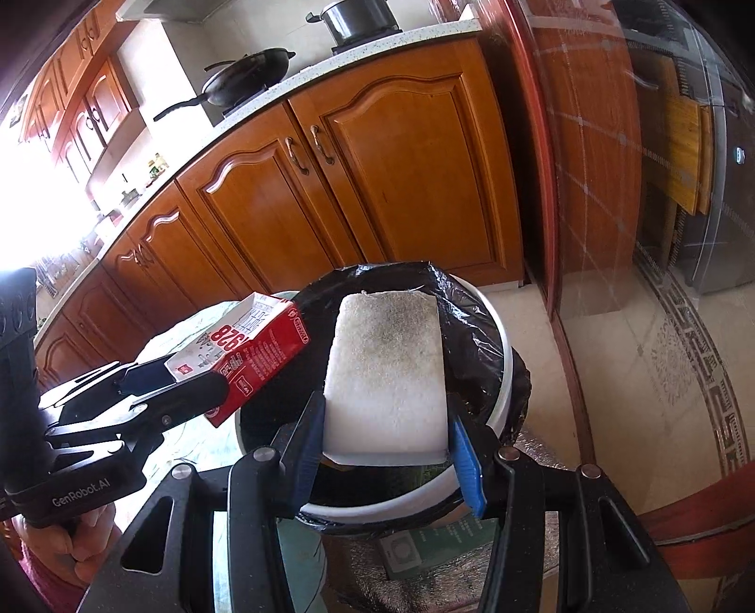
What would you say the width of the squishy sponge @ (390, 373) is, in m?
0.048m.
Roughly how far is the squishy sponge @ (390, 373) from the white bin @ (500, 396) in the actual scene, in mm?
64mm.
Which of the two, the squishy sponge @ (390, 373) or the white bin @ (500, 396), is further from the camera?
The white bin.
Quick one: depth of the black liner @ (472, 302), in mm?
192mm.
